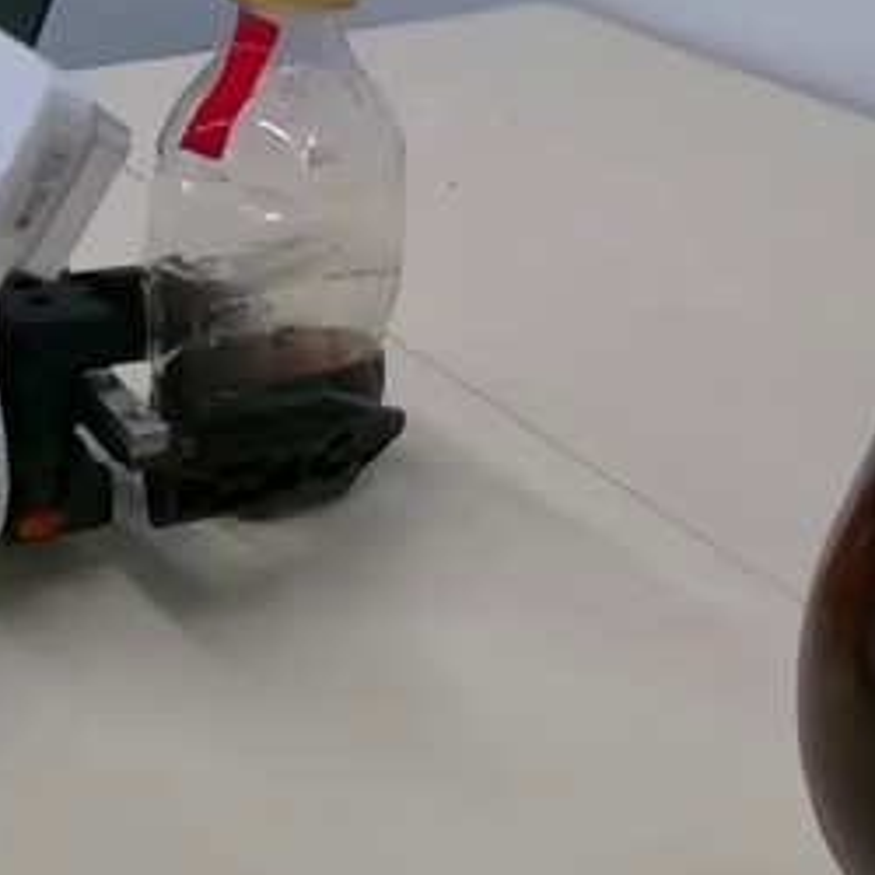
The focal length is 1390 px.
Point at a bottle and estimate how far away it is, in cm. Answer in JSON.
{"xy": [274, 236], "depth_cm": 34.2}
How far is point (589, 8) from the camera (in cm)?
85.6
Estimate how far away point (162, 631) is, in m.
0.354
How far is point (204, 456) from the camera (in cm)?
35.1
